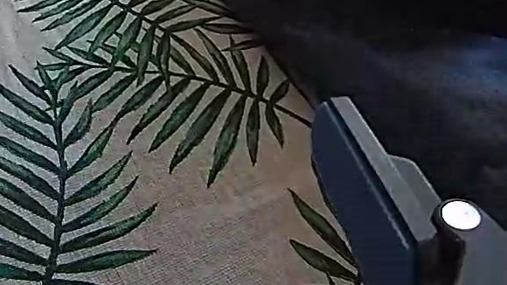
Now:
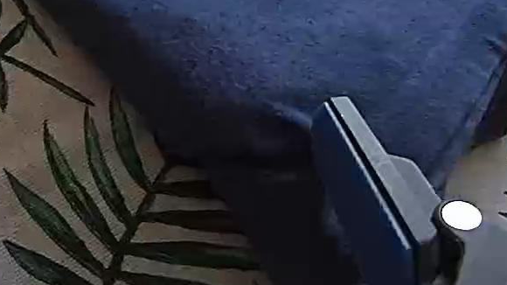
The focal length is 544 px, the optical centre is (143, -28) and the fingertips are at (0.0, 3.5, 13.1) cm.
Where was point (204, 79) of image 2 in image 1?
[407, 129]
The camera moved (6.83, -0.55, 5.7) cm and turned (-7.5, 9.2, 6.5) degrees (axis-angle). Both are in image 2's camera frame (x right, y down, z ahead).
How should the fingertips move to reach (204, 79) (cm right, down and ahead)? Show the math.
In image 1: (407, 129)
Lens distortion: too large to triangulate
Depth by eye ≈ 14.2 cm
Right of the camera = (x − centre x) × depth / focal length = (204 − 143) × 14.2 / 544 = 1.6 cm
Down from the camera = (y − centre y) × depth / focal length = (79 − (-28)) × 14.2 / 544 = 2.8 cm
Offset = (right, down, depth) − fingertips = (1.6, 2.8, 14.2) − (0.0, 3.5, 13.1) = (1.6, -0.7, 1.1) cm
Is that point where the fingertips would close? maybe
